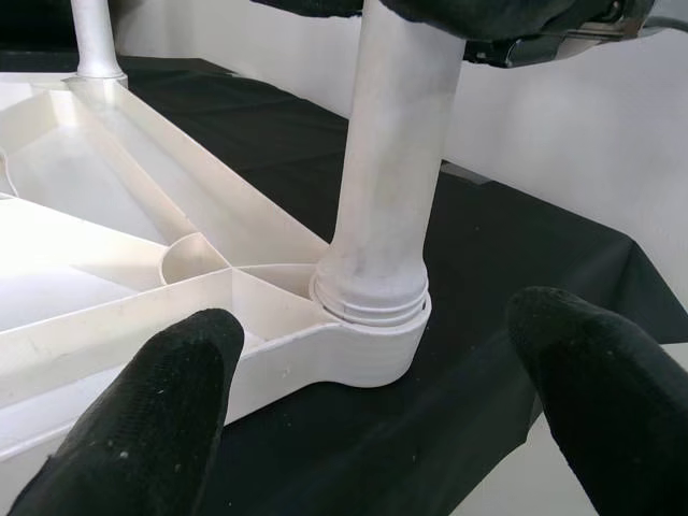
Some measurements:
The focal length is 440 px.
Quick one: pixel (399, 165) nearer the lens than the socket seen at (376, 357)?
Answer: yes
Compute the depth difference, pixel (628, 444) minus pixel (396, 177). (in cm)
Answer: -12.0 cm
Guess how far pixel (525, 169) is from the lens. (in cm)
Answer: 50.3 cm
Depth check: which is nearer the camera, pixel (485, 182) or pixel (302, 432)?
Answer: pixel (302, 432)
